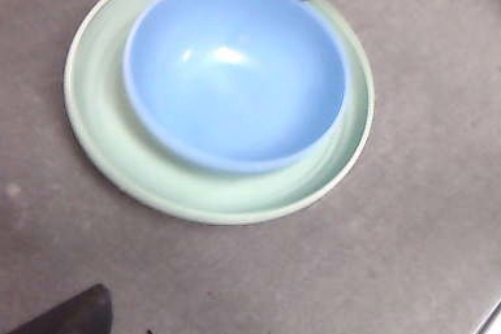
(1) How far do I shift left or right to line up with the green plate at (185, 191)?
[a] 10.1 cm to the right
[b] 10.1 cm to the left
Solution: b
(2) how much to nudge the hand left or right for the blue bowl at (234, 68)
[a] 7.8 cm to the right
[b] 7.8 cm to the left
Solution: b
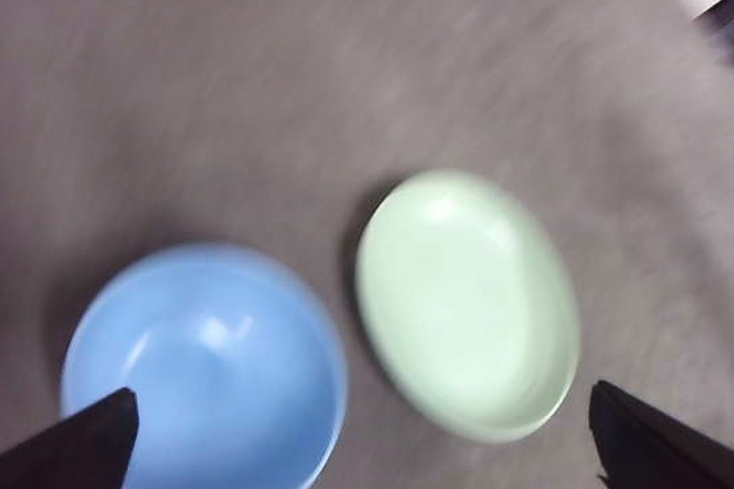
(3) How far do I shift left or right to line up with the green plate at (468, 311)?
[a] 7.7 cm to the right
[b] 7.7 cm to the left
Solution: a
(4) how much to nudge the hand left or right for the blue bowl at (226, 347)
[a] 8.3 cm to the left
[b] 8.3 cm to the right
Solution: a
